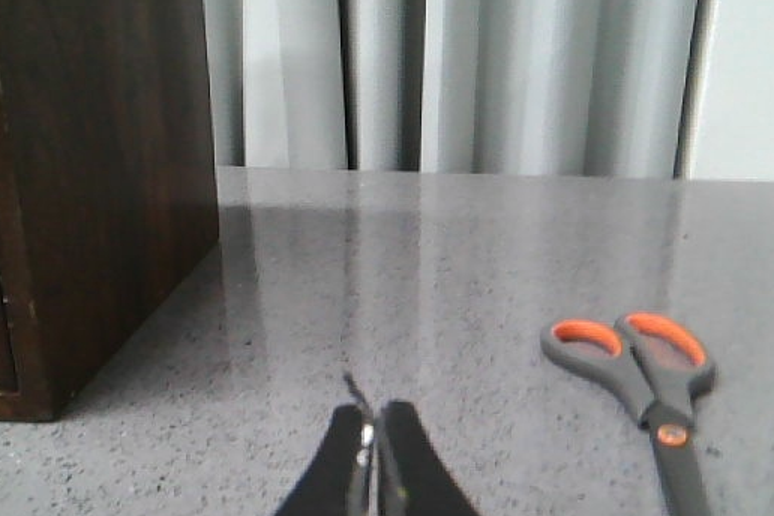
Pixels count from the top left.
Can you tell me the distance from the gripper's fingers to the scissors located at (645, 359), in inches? approximately 10.6 in
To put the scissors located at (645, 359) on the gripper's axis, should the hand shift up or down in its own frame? down
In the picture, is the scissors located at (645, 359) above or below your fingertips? above
